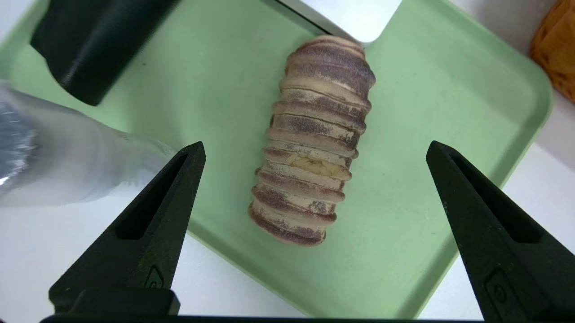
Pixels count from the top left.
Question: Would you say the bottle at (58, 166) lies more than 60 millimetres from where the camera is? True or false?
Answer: True.

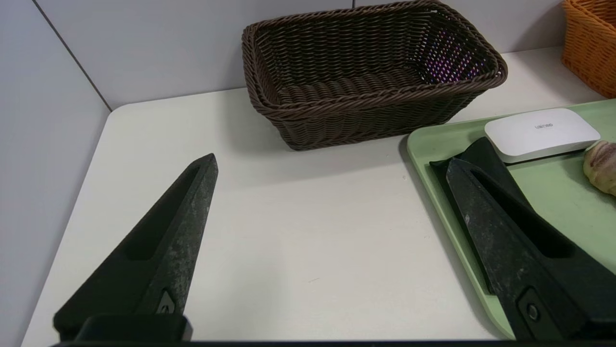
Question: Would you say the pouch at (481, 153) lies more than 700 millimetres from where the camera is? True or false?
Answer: False.

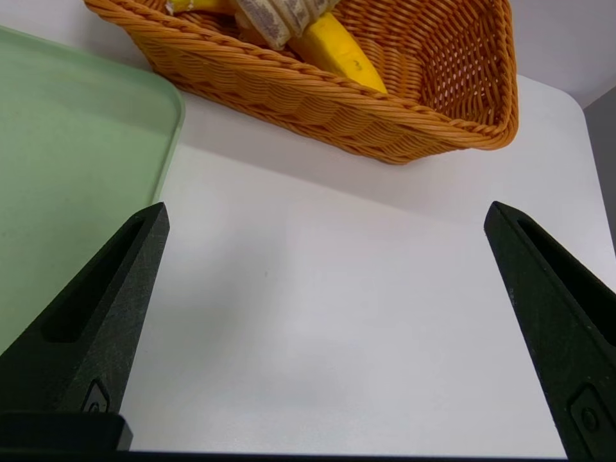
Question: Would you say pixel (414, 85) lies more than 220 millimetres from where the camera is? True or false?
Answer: True.

